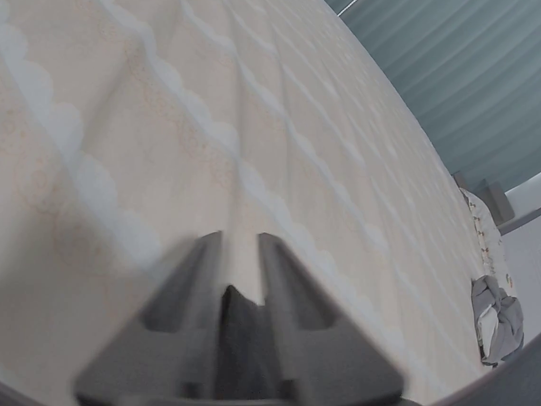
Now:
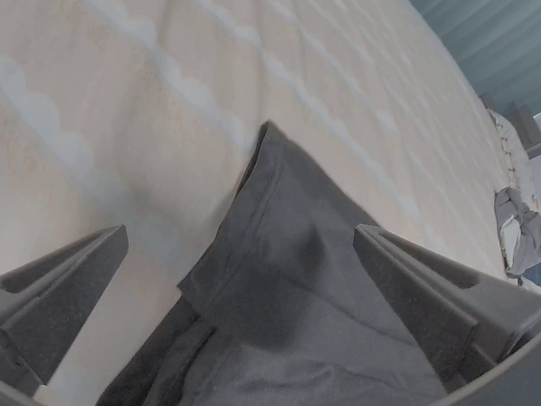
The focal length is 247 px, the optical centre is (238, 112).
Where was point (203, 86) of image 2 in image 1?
[146, 225]
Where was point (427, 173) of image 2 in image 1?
[414, 289]
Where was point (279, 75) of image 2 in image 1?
[257, 198]
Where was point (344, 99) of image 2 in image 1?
[333, 220]
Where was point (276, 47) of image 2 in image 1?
[258, 155]
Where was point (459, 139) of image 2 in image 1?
[441, 233]
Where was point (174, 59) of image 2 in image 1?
[107, 178]
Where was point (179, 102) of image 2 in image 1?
[103, 253]
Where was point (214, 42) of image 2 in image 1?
[173, 149]
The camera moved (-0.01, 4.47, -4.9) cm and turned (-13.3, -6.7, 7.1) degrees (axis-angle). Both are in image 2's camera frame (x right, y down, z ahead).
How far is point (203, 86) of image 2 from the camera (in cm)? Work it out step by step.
In image 1: (146, 225)
Lens distortion: too large to triangulate
Estimated depth ~ 15.7 cm
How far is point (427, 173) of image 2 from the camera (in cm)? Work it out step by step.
In image 1: (414, 289)
Lens distortion: too large to triangulate
Estimated depth ~ 26.5 cm
